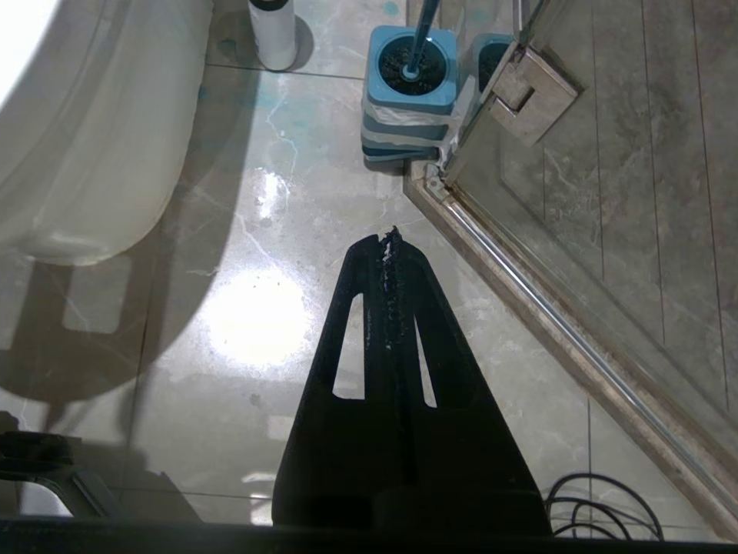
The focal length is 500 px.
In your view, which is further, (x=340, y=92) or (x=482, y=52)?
(x=340, y=92)

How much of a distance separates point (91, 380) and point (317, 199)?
373mm

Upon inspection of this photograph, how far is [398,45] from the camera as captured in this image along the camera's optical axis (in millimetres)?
557

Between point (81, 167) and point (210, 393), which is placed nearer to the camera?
point (81, 167)

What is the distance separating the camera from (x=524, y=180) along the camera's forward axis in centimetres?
51.4

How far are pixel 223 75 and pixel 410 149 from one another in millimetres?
310

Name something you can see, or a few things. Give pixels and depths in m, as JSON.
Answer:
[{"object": "white plastic bottle", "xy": [273, 31], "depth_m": 0.640}]

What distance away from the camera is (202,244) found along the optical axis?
645 millimetres

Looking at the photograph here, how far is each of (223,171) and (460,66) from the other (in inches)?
13.34

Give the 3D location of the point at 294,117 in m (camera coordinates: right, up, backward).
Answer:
(-0.109, 0.229, -0.699)

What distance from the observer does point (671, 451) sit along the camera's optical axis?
0.58m

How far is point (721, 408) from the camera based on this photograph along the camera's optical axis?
510 millimetres

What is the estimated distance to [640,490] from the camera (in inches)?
23.22

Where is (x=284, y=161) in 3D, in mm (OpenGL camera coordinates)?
(-120, 161, -681)

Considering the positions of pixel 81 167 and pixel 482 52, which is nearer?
pixel 81 167

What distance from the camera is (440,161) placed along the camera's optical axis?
2.021 feet

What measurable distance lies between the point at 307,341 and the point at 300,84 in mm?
375

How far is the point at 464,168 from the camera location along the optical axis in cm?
56.3
